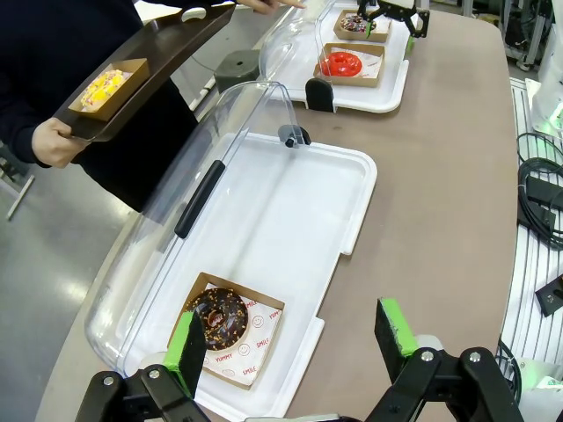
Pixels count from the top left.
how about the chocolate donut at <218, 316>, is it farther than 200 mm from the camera Yes
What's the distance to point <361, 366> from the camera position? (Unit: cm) 38 cm, roughly.
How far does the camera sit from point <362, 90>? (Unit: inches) Roughly 24 in from the viewpoint.
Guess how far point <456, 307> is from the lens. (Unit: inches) Maybe 15 in.
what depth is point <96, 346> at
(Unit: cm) About 29 cm from the camera.
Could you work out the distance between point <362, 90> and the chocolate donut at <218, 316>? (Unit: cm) About 51 cm.
